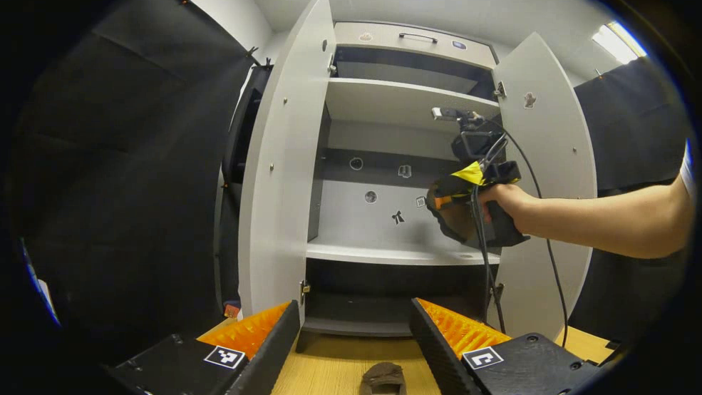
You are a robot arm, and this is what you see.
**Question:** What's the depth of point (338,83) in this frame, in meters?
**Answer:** 0.54

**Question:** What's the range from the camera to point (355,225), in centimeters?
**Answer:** 75

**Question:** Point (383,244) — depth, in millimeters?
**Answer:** 722

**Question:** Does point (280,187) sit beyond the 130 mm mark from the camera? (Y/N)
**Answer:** Y

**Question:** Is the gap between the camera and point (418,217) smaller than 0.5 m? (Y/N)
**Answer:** N

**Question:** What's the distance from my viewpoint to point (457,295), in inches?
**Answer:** 25

